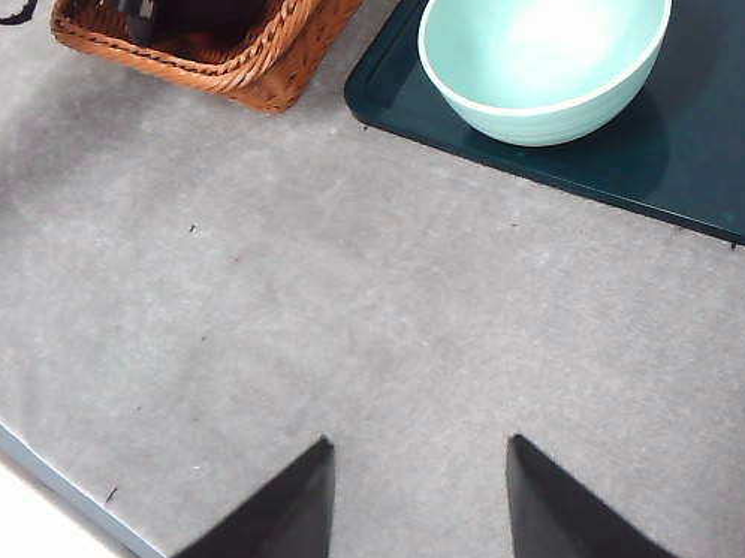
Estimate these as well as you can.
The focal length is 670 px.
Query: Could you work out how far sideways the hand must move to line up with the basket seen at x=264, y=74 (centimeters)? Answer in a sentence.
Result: To line the gripper up with the basket seen at x=264, y=74, it needs to move 8.5 centimeters to the left.
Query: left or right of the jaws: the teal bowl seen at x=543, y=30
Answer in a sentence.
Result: In the photo, the teal bowl seen at x=543, y=30 is found to the right of the gripper.
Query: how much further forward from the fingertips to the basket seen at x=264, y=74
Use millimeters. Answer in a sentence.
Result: The remaining forward travel before the fingers are even with the basket seen at x=264, y=74 is 289 millimeters.
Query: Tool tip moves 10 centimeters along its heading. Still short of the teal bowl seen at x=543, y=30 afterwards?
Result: yes
